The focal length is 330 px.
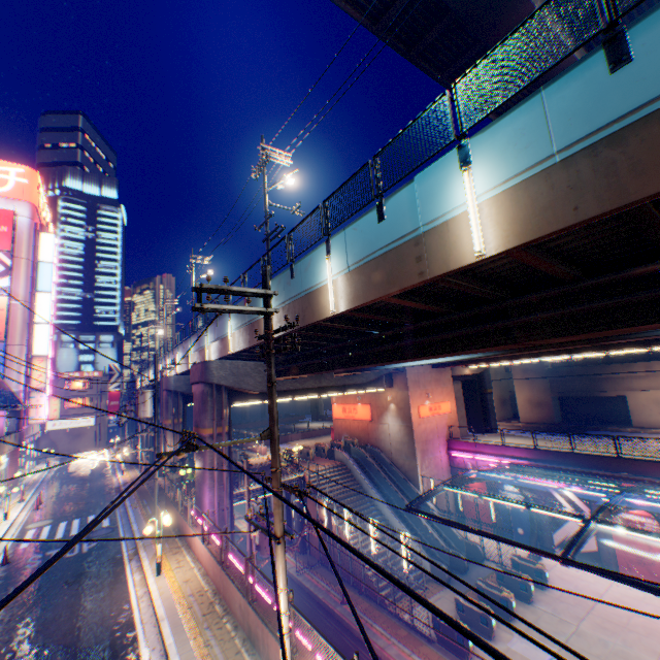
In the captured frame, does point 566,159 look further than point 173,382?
No

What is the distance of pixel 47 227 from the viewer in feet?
131

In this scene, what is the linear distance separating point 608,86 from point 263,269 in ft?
22.1

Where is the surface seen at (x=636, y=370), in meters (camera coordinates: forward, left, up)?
(35.62, -33.12, -4.40)

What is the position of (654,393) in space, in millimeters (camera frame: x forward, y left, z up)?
(34469, -33876, -6624)

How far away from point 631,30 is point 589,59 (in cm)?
50

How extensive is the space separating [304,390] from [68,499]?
20933mm

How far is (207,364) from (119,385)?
4994cm

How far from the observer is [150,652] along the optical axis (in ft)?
32.0

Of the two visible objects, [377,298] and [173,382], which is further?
[173,382]

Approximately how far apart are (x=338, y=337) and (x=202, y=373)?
1055 cm

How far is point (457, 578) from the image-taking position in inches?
150

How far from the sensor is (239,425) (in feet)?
210

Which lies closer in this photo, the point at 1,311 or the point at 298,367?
the point at 298,367

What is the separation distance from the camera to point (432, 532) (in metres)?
24.1

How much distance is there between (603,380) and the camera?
38.2 metres

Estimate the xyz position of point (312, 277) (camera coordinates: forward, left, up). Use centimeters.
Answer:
(1163, 60, 184)

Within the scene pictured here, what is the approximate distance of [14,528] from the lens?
68.5ft

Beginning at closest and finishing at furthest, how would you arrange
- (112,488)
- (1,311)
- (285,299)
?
(285,299), (112,488), (1,311)

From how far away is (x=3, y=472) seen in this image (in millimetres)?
27547

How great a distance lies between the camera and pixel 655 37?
4.49 metres

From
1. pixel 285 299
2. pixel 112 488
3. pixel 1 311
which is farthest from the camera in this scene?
pixel 1 311

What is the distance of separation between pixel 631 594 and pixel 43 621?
2853 centimetres
